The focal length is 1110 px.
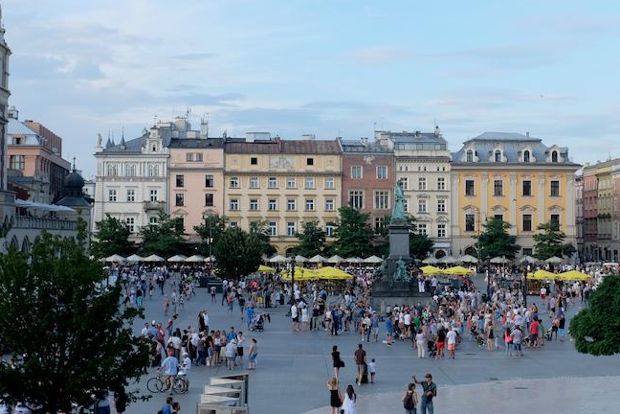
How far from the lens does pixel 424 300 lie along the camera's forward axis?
183ft

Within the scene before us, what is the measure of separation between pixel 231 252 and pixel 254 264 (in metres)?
2.20

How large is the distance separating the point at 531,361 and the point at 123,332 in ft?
75.2

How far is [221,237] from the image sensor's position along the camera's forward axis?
73.3m

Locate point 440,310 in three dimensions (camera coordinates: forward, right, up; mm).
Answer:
(50754, 6000, -4758)

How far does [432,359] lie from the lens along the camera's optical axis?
3808cm

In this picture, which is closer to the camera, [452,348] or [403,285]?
[452,348]

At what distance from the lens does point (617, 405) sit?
27.8m

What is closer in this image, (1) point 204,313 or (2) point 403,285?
(1) point 204,313

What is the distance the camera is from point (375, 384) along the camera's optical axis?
31693mm

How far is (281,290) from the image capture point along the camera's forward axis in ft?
216

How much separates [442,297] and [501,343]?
48.9 ft

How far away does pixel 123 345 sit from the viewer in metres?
17.3

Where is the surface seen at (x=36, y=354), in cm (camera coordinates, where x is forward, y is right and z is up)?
(1687, -407, -219)

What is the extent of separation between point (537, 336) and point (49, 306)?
2815 cm

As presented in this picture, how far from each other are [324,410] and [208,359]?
9.70 metres

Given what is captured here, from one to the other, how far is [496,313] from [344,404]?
2881 centimetres

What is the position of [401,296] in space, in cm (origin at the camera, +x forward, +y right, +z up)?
(5557, 460, -448)

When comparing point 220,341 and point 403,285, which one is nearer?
point 220,341

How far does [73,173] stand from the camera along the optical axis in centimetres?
6317

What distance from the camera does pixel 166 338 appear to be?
124ft
